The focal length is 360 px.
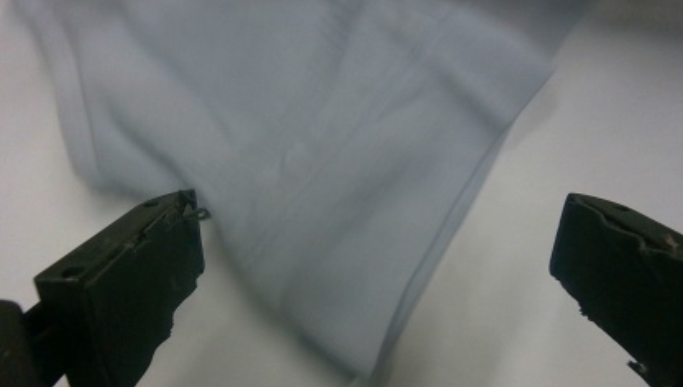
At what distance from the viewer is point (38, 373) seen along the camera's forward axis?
2.04 inches

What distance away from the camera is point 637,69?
201 mm

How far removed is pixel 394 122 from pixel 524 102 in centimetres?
7.2

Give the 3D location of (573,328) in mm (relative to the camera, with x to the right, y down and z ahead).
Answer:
(90, 52, 137)

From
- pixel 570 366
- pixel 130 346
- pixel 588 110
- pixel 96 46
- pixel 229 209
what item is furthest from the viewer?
pixel 96 46

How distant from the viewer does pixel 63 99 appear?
197 mm

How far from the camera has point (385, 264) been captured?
150 mm

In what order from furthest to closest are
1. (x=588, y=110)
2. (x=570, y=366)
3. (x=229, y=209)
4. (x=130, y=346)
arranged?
1. (x=588, y=110)
2. (x=229, y=209)
3. (x=570, y=366)
4. (x=130, y=346)

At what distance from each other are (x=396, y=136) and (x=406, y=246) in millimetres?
59

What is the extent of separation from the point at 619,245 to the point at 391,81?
0.489 ft

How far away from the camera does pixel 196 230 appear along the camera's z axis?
9.0 centimetres

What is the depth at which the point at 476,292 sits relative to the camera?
14.4 centimetres

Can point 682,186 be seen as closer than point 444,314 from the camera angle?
No

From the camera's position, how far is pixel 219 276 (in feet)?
0.488

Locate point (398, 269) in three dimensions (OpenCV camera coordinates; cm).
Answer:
(2.4, 3.2, 14.9)

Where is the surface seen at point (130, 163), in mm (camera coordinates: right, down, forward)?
(-105, -15, 176)

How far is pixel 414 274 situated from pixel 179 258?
0.096 meters

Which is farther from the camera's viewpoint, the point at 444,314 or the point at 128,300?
the point at 444,314

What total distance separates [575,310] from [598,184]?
6.4 centimetres

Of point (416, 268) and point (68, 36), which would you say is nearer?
point (416, 268)

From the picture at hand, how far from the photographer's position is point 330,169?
17.2 centimetres

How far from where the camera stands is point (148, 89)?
0.196 metres

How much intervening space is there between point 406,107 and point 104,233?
0.154m
